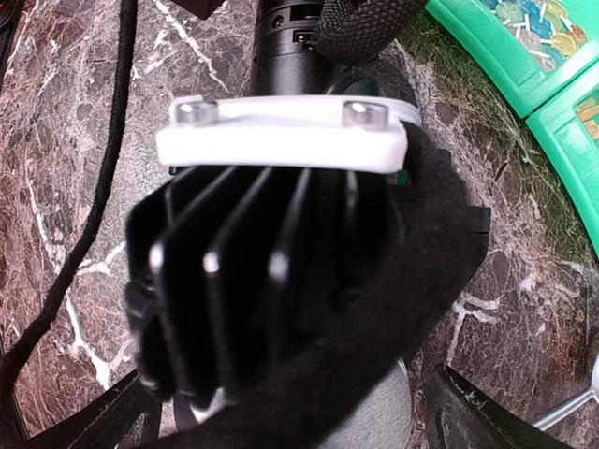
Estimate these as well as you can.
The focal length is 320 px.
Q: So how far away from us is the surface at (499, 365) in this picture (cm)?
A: That's 14.5 centimeters.
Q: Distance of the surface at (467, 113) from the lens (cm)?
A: The surface at (467, 113) sits about 17.3 centimeters away.
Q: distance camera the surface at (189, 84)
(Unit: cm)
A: I'd say 19.4 centimeters.
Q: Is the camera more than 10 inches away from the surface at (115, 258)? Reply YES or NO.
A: NO
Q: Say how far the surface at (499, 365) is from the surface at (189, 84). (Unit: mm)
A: 261 millimeters or so.
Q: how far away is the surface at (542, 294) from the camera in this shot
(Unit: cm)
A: Estimated at 14.9 centimeters.
